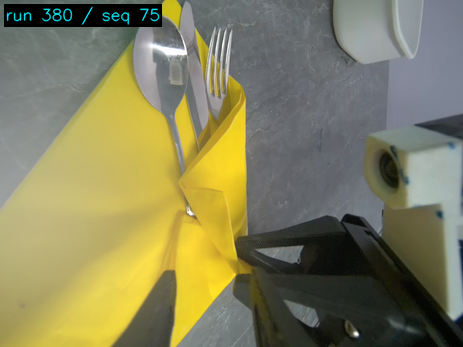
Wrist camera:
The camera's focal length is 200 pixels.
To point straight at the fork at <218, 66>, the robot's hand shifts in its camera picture up.
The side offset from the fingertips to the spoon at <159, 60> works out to 26 mm left.
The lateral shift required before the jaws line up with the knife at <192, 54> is 10 mm left.
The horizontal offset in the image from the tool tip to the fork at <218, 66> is 9 mm right.
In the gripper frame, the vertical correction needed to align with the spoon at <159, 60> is 90 mm up.
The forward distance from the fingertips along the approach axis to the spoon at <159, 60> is 62 mm.
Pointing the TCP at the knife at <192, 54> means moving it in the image up.
